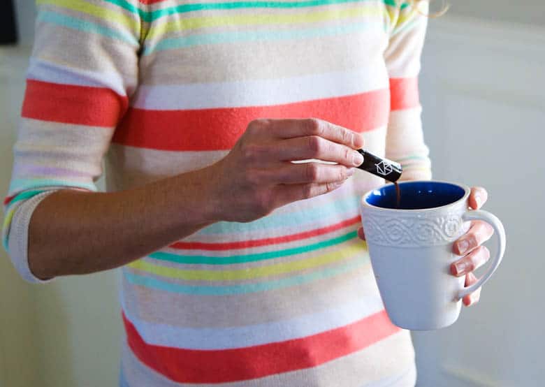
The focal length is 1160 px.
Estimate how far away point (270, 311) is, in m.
1.034
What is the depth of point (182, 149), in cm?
101.0
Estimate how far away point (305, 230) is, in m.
1.048
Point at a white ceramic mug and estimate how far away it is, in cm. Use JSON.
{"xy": [422, 249], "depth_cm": 94.3}
